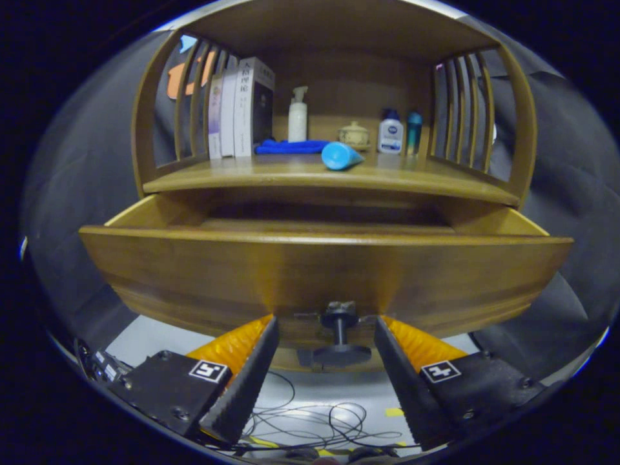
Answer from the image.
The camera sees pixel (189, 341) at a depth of 56.8 centimetres.
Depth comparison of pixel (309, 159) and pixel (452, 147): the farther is pixel (452, 147).
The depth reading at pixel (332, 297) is 13.0 centimetres.
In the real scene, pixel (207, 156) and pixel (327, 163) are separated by 30.9 centimetres, point to point.
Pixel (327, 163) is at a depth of 20.1 centimetres.
